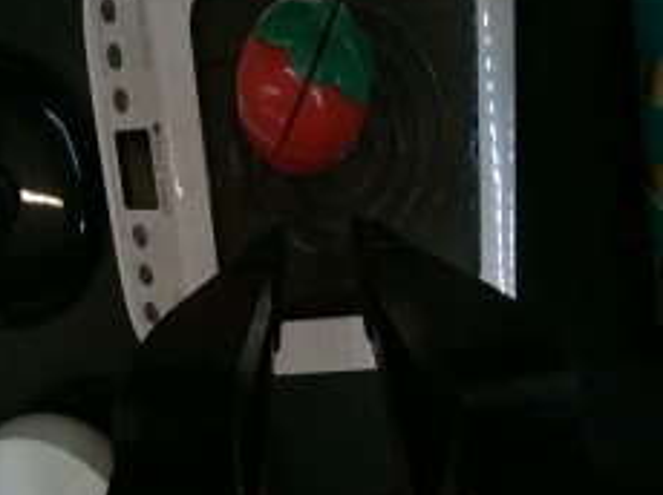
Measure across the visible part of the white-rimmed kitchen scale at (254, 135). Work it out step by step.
True size ≈ 19.7 cm
Edge pixels: (103, 155), (512, 101)
Size in the image = √((512 - 103)² + (155 - 101)²) = 413 px
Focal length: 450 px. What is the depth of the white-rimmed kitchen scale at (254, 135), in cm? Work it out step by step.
Depth = focal length · true size / size in the image = 450 · 19.7 / 413 = 21.5 cm
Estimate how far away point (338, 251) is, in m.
0.224
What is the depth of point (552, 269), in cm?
22.0
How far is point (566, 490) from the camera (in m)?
0.067
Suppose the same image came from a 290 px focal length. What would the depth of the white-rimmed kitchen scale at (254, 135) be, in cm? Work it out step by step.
Depth = focal length · true size / size in the image = 290 · 19.7 / 413 = 13.8 cm
